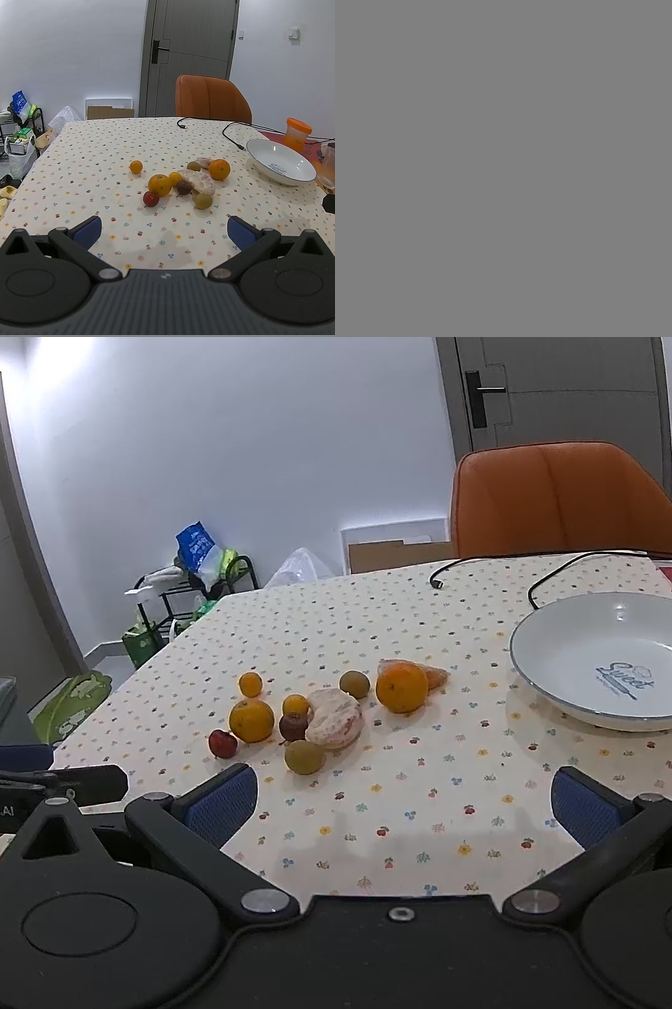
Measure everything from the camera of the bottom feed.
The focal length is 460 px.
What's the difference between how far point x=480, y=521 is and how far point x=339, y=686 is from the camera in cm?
Approximately 25.5 cm
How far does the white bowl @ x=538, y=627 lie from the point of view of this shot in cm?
Approximately 38.9 cm
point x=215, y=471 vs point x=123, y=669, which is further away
Point x=123, y=669
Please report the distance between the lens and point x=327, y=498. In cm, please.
Approximately 186.9 cm
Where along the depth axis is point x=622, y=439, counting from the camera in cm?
Approximately 134.5 cm
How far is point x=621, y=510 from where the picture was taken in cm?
Approximately 69.8 cm
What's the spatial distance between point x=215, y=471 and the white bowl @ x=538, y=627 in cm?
Approximately 195.3 cm
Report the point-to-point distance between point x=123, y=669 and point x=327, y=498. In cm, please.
Approximately 161.5 cm
